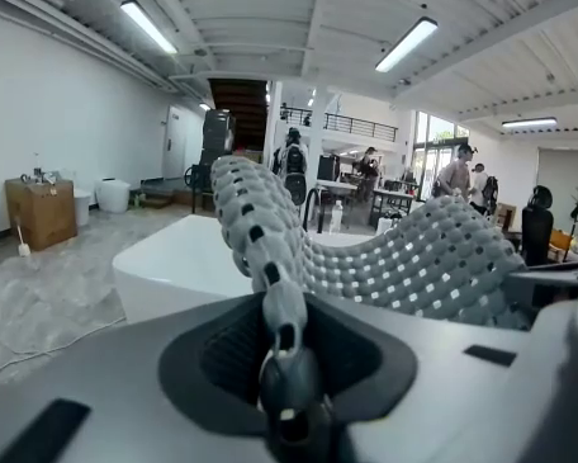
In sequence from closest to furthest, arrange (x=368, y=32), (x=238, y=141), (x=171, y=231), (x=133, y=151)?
1. (x=171, y=231)
2. (x=368, y=32)
3. (x=133, y=151)
4. (x=238, y=141)

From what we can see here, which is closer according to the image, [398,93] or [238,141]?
[398,93]

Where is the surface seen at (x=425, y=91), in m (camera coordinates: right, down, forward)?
(2.735, -2.634, 2.653)

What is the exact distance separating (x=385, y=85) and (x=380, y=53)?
110.9 centimetres

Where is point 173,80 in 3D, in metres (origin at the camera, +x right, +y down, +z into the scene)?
(-2.470, -3.066, 2.842)

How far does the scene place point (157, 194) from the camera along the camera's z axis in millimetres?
3401

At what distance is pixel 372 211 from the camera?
3793mm

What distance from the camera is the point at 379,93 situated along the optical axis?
2970 millimetres

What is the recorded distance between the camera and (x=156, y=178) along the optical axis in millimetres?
4147

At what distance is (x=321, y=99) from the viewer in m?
3.037

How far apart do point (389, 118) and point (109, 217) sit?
312.63 inches

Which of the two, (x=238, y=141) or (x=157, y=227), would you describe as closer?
(x=157, y=227)

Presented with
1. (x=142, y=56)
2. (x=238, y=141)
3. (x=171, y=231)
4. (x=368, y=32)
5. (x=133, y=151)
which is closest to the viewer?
(x=171, y=231)

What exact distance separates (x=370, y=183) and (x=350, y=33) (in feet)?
10.595

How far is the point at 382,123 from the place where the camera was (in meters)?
5.488

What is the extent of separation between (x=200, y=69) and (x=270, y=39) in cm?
172.5

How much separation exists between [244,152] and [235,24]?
2.154 meters

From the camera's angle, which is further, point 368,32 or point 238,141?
point 238,141

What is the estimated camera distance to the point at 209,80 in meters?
3.084

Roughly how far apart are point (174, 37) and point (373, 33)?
287.0 cm

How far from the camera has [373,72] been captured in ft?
8.204

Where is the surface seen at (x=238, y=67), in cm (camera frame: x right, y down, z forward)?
(-94.8, -300.4, 269.0)

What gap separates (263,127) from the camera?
4.074 metres
